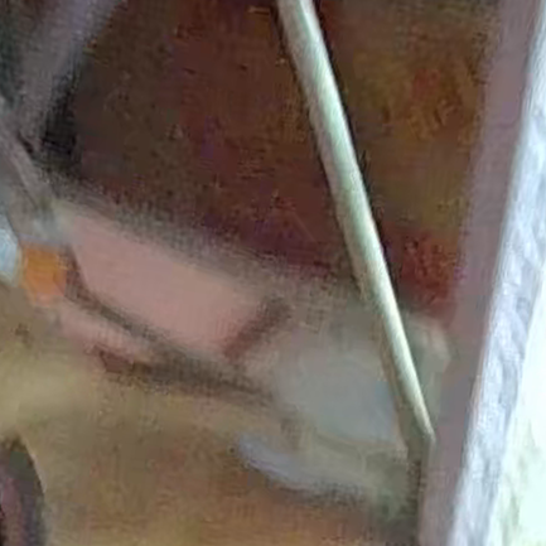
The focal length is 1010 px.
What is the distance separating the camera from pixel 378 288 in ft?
1.987

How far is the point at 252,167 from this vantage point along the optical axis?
69.4 centimetres

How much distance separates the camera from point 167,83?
0.681m

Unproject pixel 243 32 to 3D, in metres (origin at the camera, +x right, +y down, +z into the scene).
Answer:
(-0.019, -0.155, 0.669)

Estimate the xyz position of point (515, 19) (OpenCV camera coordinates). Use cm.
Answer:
(9.7, -10.1, 41.4)

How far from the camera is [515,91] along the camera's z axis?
0.426 meters

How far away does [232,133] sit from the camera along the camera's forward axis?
0.690 metres

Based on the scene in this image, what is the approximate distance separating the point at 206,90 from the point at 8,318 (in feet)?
0.804

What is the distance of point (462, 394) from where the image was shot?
503mm

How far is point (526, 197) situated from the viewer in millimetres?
453

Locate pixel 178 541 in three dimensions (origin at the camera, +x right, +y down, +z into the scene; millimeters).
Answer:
(-55, 156, 577)

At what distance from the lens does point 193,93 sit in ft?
2.242

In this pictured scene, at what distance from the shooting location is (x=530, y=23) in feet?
1.351
